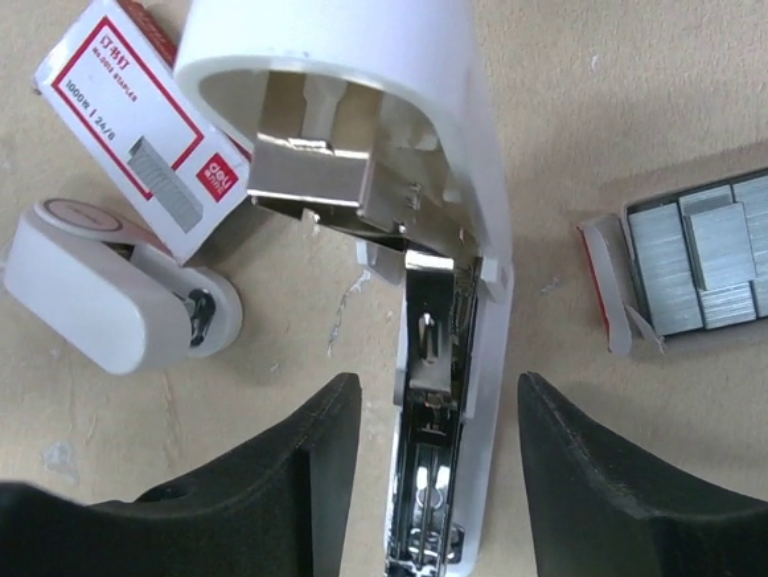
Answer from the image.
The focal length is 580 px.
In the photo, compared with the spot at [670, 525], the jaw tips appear higher.
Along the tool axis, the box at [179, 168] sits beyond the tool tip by 53 mm.
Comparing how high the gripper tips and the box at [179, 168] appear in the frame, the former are lower.
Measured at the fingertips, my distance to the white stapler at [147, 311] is 77 mm.
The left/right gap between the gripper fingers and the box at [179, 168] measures 73 mm to the left.
